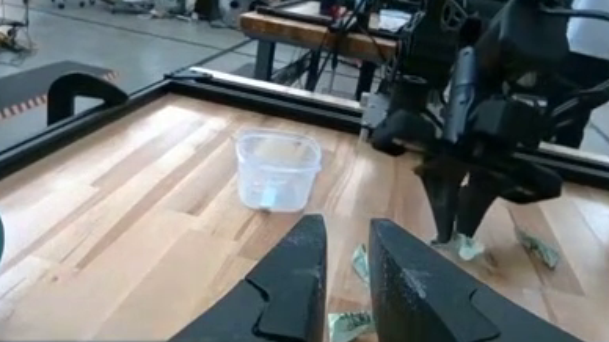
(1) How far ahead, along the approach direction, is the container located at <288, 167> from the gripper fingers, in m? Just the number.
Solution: 0.372
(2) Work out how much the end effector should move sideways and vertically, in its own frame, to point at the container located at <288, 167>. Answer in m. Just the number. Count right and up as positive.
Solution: -0.030, -0.125
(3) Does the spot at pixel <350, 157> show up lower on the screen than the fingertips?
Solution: no
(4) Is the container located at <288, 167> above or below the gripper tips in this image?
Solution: above
